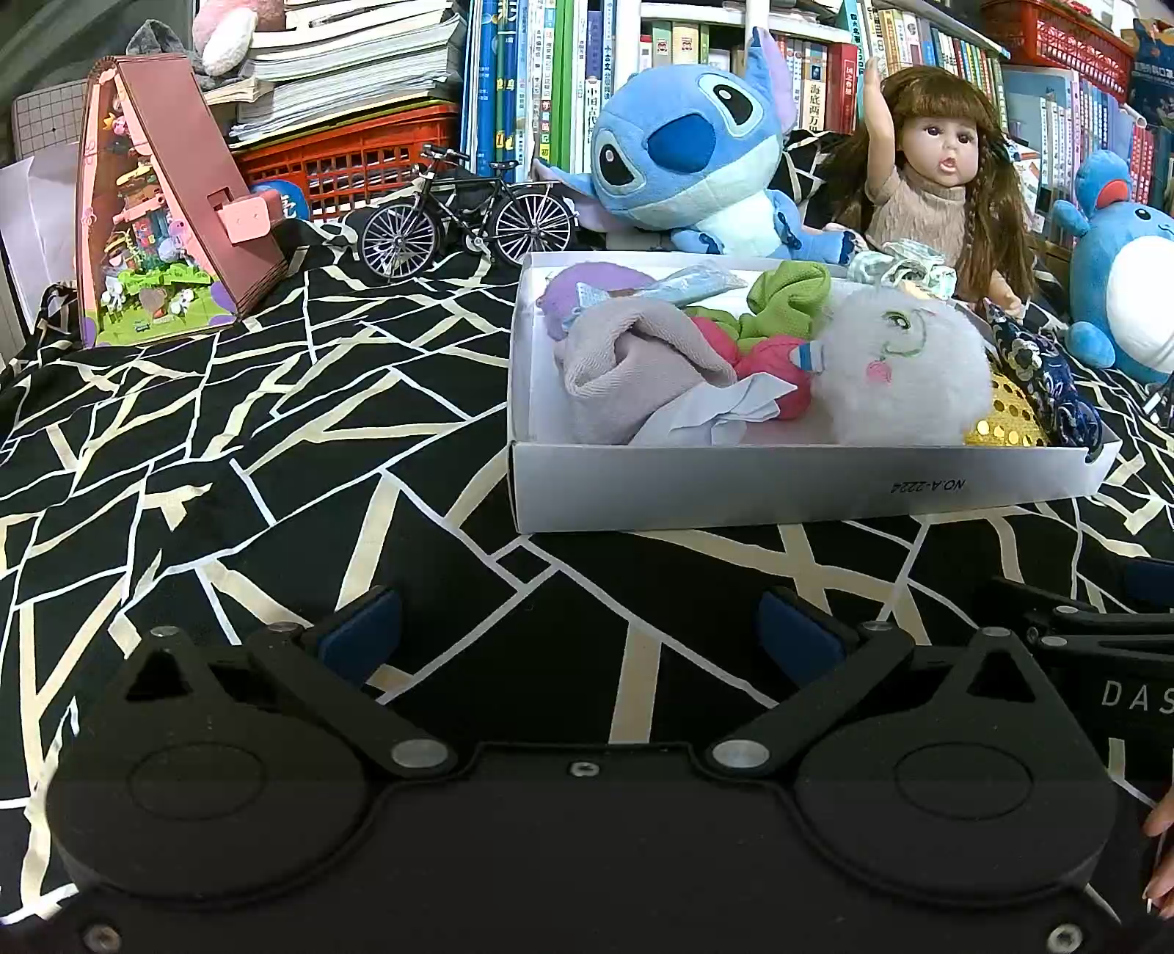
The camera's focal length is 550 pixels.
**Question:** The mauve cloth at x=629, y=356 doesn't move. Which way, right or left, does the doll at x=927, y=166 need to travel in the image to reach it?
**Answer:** Left.

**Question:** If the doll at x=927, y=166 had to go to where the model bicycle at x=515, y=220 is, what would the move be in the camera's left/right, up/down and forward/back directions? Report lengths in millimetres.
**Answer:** Left by 330mm / down by 35mm / forward by 95mm.

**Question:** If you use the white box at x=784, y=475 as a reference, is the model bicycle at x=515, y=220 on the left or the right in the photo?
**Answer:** Left.

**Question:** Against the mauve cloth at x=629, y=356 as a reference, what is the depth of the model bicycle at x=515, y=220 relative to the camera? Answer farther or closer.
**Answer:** Farther.

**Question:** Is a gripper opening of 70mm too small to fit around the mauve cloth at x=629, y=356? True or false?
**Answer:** False.

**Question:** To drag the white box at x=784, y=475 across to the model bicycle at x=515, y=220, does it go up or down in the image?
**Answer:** Up.

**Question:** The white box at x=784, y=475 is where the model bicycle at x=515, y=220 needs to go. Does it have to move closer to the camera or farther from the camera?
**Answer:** Closer.

